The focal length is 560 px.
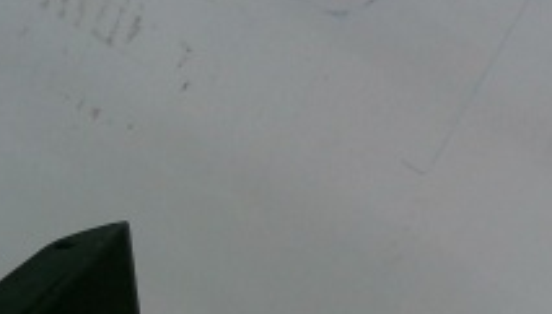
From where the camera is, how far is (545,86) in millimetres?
332

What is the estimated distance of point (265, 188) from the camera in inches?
14.18

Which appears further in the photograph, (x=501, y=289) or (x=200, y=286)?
(x=200, y=286)

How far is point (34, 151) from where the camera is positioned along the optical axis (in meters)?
0.382

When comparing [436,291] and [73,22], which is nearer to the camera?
[436,291]

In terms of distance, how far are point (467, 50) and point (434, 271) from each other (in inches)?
5.45

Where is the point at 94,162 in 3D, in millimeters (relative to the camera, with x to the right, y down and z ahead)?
(-115, 4, 377)

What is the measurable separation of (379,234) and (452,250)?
47mm

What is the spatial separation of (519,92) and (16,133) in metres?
0.319

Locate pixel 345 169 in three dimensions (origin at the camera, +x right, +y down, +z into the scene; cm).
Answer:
(4.5, 0.9, 35.2)

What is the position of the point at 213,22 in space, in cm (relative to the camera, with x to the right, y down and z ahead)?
(-3.7, -8.2, 36.1)

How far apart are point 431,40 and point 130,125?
0.195 meters

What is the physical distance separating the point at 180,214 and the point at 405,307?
0.516ft

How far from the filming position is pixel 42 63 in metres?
0.379

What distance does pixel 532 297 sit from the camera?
33.7cm

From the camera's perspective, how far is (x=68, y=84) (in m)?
0.377

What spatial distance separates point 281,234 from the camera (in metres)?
0.360

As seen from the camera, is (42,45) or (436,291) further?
(42,45)

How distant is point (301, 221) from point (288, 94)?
80 millimetres

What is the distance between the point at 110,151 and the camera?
375 millimetres

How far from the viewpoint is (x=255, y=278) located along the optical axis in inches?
14.30
